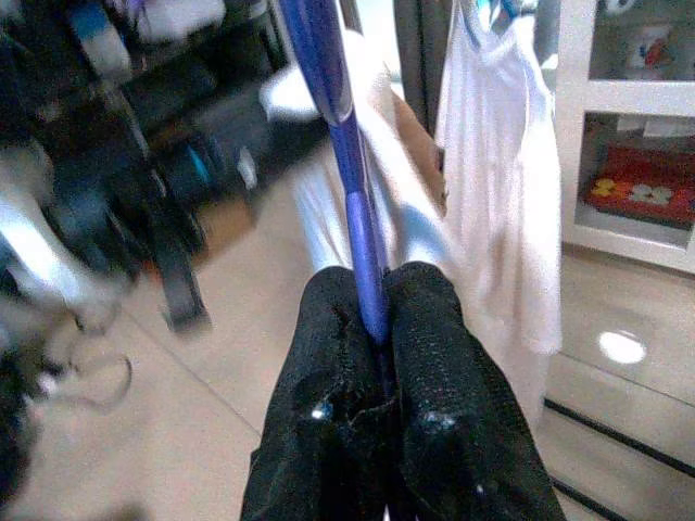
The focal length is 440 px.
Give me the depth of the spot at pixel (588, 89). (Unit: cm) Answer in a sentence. It's roughly 88.9 centimetres from the lens.
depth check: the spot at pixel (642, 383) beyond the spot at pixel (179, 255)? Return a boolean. True
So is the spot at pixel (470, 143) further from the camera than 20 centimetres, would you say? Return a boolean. True
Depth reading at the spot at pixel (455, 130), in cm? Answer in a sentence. I'd say 55.8 centimetres.
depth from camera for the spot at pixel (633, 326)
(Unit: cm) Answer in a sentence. It's roughly 95.9 centimetres from the lens.
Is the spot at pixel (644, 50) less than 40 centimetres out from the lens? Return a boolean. False
